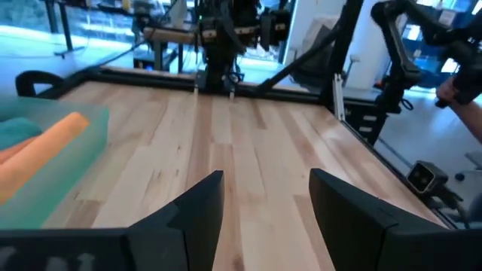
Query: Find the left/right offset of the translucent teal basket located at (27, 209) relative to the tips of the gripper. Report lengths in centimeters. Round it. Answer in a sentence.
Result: With respect to the gripper tips, the lateral displacement of the translucent teal basket located at (27, 209) is 22 centimeters left.
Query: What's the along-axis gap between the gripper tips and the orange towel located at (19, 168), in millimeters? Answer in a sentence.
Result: The remaining forward travel before the fingers are even with the orange towel located at (19, 168) is 158 millimeters.
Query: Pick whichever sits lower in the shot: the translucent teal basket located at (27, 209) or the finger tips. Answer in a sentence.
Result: The translucent teal basket located at (27, 209) is lower in the shot.
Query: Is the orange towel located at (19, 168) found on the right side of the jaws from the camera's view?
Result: No.
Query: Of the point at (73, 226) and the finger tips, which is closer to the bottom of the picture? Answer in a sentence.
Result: The point at (73, 226) is closer to the bottom edge than the finger tips.
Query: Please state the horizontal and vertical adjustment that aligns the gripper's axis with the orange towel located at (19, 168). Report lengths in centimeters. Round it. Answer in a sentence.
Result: The in-plane displacement from the gripper axis to the orange towel located at (19, 168) amounts to 28 centimeters left and 8 centimeters down.
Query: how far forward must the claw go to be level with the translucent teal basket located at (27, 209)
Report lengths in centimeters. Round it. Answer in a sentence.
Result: The gripper's remaining advance to be level with the translucent teal basket located at (27, 209) is 10 centimeters.
